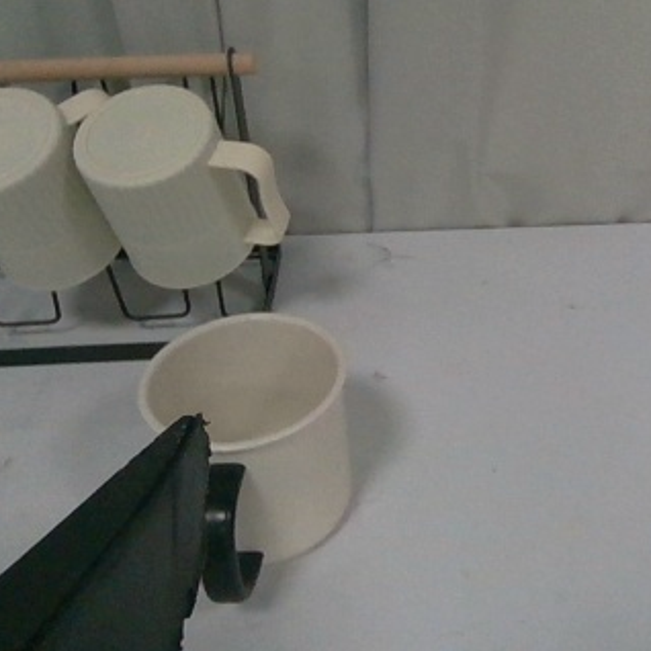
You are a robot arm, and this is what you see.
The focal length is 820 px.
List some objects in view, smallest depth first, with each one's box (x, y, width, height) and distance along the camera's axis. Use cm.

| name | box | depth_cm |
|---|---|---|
| white mug | [74, 86, 215, 203] | 43.5 |
| white mug | [139, 313, 213, 250] | 44.0 |

